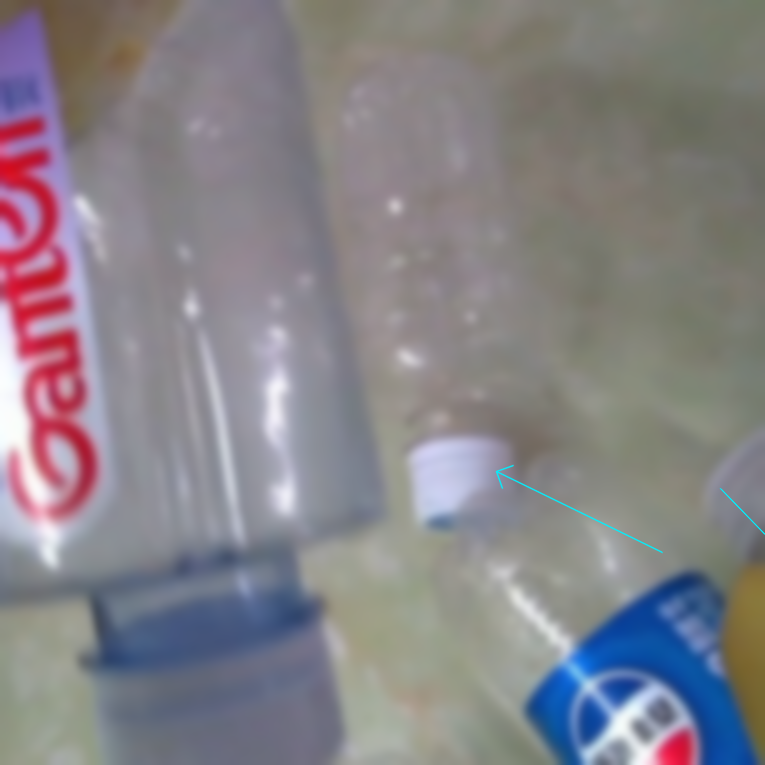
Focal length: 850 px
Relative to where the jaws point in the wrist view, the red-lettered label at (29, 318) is 0.027 metres up.
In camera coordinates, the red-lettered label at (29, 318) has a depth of 0.099 metres.
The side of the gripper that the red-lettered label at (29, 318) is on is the left.
